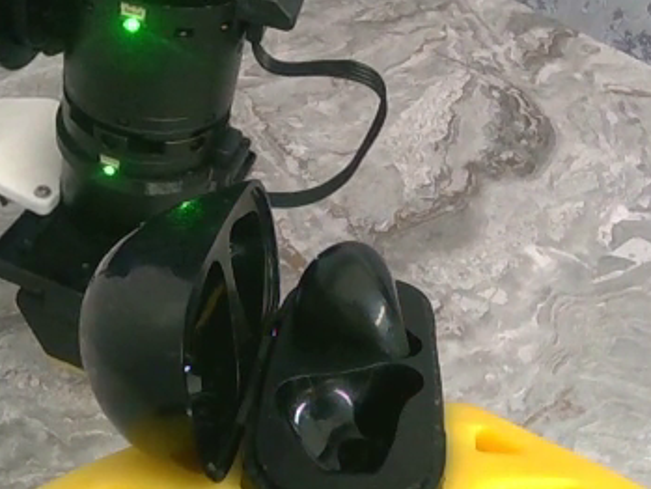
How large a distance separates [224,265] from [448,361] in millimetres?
312

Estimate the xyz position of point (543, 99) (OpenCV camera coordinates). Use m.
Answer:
(0.167, -0.111, 0.553)

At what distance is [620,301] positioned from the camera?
0.42m

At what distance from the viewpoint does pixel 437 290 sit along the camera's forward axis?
16.09 inches

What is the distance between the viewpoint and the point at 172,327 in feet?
0.22

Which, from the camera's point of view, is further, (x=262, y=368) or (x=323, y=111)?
(x=323, y=111)

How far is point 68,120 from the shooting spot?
0.24m

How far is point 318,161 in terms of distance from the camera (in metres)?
0.47

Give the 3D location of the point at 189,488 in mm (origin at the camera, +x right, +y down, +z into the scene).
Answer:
(-13, 22, 70)

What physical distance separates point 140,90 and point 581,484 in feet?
0.60

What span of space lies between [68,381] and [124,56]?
0.18m

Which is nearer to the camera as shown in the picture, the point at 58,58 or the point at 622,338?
the point at 622,338

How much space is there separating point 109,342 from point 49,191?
22.4 cm

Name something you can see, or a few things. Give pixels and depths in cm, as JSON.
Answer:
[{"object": "lid", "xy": [180, 336], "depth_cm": 6.5}]

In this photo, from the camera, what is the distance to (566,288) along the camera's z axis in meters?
0.42

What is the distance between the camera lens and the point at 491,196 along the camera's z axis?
0.47 m

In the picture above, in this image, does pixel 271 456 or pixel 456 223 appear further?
pixel 456 223

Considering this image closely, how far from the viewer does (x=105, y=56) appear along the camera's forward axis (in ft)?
0.70
